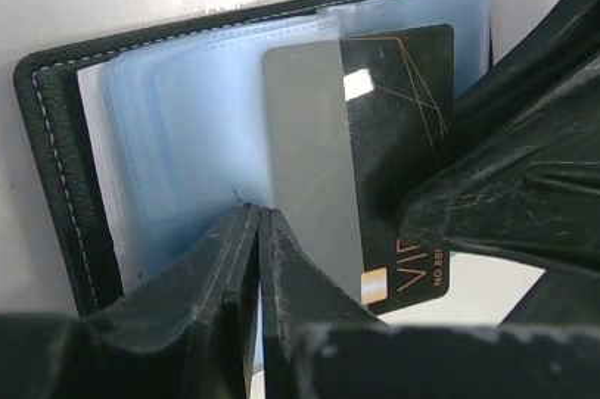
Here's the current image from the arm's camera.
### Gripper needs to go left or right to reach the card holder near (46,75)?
left

